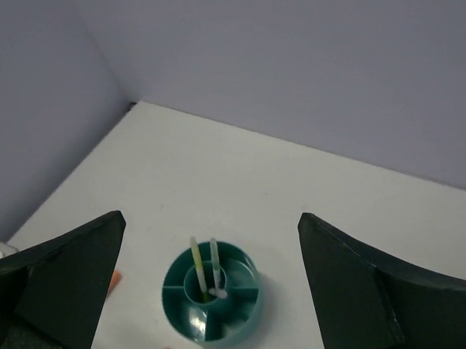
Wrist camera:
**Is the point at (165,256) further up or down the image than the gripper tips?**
down

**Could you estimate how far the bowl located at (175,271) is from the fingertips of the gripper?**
0.367 meters

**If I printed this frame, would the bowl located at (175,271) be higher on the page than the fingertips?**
no

